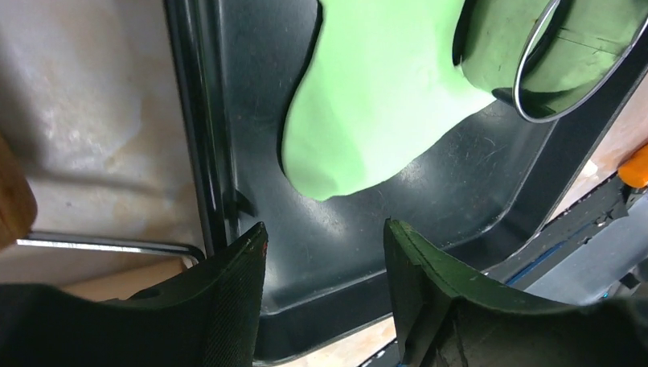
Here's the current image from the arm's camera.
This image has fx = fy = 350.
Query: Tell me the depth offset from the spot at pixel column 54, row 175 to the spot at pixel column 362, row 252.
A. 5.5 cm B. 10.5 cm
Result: B
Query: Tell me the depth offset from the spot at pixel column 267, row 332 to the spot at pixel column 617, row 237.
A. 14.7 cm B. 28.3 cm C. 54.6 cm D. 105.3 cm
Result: B
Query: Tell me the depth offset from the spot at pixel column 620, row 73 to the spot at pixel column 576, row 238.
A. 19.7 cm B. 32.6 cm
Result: A
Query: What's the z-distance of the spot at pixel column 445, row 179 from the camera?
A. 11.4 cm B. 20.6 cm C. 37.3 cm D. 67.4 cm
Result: B
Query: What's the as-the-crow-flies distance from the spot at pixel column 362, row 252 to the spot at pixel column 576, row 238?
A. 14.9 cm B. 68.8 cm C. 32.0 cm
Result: C
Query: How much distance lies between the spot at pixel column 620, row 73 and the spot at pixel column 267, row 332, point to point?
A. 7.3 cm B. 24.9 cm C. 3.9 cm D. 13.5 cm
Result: B
